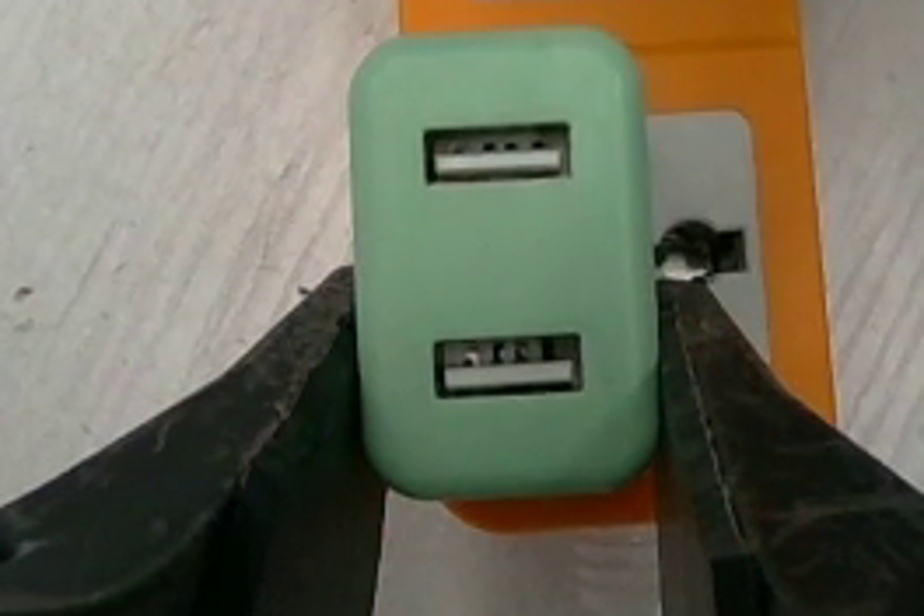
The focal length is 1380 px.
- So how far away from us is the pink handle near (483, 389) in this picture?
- I can't spot any pink handle.
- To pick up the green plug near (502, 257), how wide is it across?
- That'd be about 0.025 m.
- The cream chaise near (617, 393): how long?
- I can't find the cream chaise in this picture.
